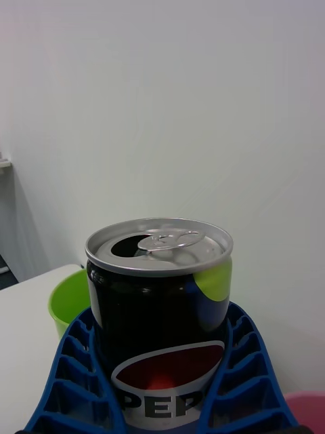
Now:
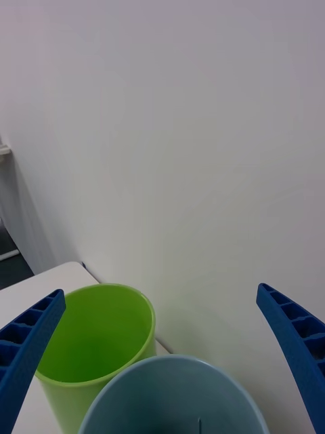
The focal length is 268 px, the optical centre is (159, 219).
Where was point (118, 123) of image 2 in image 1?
[124, 124]
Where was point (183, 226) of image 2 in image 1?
[181, 209]
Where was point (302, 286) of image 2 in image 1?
[283, 246]
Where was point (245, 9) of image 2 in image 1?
[232, 29]
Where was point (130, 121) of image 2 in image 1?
[135, 121]
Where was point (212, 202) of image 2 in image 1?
[207, 184]
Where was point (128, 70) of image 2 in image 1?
[135, 78]
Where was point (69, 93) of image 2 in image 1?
[78, 101]
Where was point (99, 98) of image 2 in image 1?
[107, 104]
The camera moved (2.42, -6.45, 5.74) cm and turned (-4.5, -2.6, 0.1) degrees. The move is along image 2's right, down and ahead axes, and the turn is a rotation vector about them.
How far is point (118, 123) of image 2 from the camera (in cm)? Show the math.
In image 1: (124, 124)
Lens distortion: small
With the camera's turn undone = (124, 124) rotated by (4.5, 2.6, -0.1) degrees = (135, 100)
Shift in y = 100 - 123 = -23 px
Pixels from centre = 100 - 219 = -119 px
Depth = (focal length · move down - pixels from centre · move ahead) / shift = (268 · (-6.45) - (-119) · 5.74) / (-23) = (-1728.6 - (-683.06)) / (-23) = -1045.54 / (-23) = 45.5 cm
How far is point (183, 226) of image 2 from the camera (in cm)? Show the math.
In image 1: (181, 209)
Lens distortion: small
With the camera's turn undone = (181, 209) rotated by (4.5, 2.6, -0.1) degrees = (193, 188)
Shift in y = 188 - 226 = -38 px
Pixels from centre = 188 - 219 = -31 px
Depth = (focal length · move down - pixels from centre · move ahead) / shift = (268 · (-6.45) - (-31) · 5.74) / (-38) = (-1728.6 - (-177.94)) / (-38) = -1550.66 / (-38) = 40.8 cm
